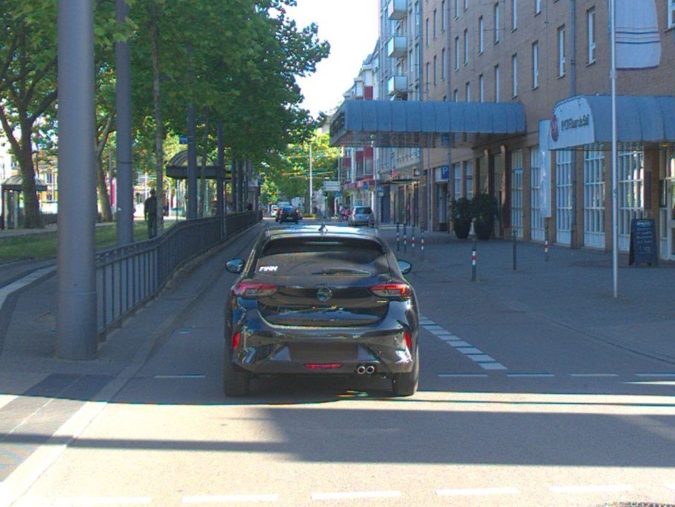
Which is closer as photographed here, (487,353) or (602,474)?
(602,474)

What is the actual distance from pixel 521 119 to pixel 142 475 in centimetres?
4145

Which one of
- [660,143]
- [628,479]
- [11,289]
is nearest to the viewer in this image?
[628,479]

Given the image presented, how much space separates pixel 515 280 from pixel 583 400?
14691 millimetres

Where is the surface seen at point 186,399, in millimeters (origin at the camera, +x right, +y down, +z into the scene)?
(-1236, 1152, 9894)

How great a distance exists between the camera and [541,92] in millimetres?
44486

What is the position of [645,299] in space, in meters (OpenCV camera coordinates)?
(5.21, 0.75, 19.19)

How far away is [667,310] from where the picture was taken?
17.1 meters

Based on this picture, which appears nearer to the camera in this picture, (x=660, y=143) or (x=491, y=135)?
(x=660, y=143)

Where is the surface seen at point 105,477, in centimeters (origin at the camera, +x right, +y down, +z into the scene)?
(-134, 124, 701)

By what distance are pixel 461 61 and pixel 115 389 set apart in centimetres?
5436

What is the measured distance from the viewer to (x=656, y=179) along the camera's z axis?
31413 millimetres

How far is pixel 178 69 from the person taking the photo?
26974 millimetres

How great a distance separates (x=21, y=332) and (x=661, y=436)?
8161 millimetres

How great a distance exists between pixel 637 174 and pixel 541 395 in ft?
80.6

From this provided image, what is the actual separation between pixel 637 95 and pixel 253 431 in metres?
21.8

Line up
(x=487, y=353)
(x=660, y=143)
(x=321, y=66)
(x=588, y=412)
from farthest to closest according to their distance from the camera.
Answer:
(x=321, y=66), (x=660, y=143), (x=487, y=353), (x=588, y=412)

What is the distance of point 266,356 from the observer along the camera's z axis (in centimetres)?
934

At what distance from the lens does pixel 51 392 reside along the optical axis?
32.7ft

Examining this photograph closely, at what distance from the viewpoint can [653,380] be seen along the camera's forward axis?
1110 cm

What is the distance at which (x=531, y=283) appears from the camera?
934 inches

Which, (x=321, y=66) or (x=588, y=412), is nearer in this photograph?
(x=588, y=412)

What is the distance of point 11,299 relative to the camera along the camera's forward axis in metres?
18.1
